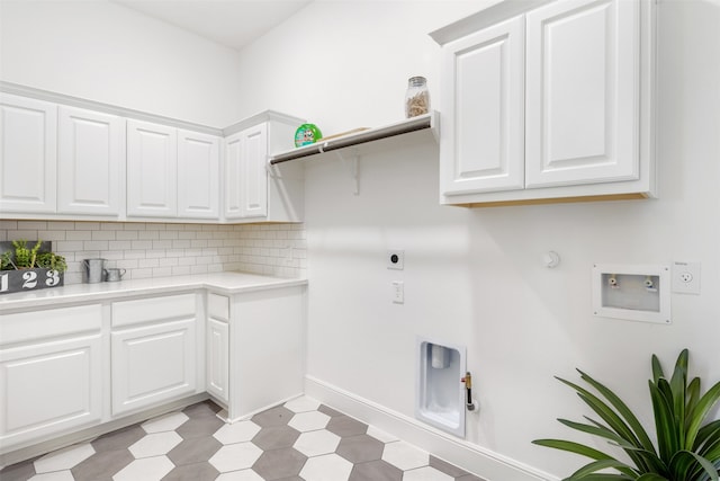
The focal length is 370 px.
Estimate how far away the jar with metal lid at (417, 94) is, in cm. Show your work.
Edge pixels: (417, 75), (417, 116)
Real size ~ 21.1 cm
Apparent size = 116 - 75 = 41 px
Depth = focal length * real size / apparent size = 370 * 21.1 / 41 = 190.4 cm
